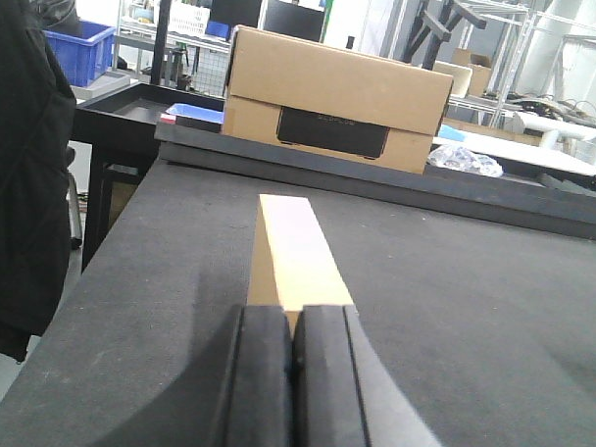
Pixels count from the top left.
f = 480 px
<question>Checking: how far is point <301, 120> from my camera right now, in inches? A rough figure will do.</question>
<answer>I'd say 41 in.</answer>
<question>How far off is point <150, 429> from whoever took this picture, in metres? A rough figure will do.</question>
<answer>0.07 m or so.</answer>
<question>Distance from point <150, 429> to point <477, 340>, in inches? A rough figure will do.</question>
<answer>It comes to 25 in.</answer>
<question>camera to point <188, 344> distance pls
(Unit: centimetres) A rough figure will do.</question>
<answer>50 cm.</answer>
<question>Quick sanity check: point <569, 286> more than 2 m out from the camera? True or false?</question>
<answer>false</answer>
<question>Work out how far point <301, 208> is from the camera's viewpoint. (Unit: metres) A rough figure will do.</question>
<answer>0.51 m.</answer>
